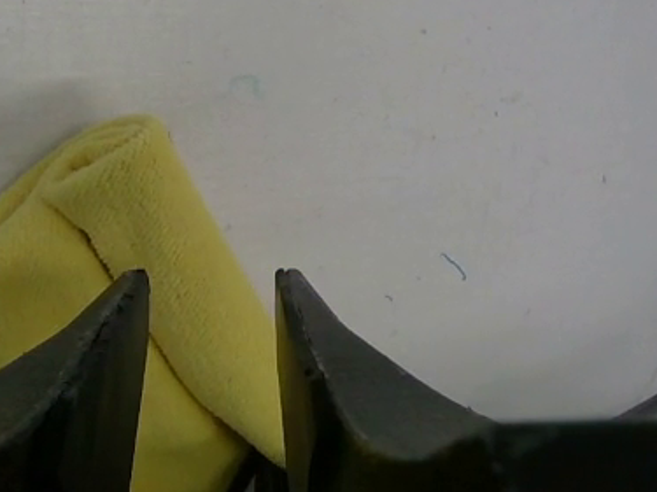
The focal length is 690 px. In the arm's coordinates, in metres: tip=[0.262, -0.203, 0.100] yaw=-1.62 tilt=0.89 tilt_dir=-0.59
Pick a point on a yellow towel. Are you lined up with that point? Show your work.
Yellow towel: pixel (109, 203)
Where the gripper would land, going straight down: (103, 225)
Offset right in the picture ≈ 0.001 m
Offset up in the picture ≈ 0.006 m
Picture right, in the arm's axes = (cos(yaw), sin(yaw)) = (cos(-1.62), sin(-1.62)) = (-0.049, -0.999)
Picture up, in the arm's axes = (-sin(yaw), cos(yaw)) = (0.999, -0.049)
Move = offset right * picture right + offset up * picture up = 0.001 * (-0.049, -0.999) + 0.006 * (0.999, -0.049) = (0.006, -0.001) m
New position = tip + move = (0.262, -0.203) + (0.006, -0.001) = (0.268, -0.204) m
Distance to move = sqrt(0.006^2 + (-0.001)^2) = 0.006 m
Lined up (within 0.02 m)? 0.006 < 0.02, so yes
